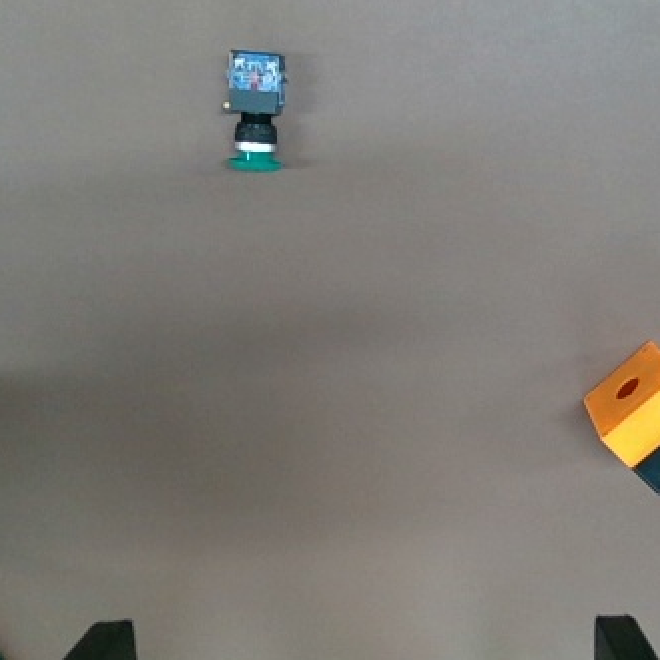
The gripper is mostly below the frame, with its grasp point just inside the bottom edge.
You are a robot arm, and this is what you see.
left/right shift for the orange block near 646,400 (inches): 6.9 right
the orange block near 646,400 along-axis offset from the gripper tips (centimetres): 37.9
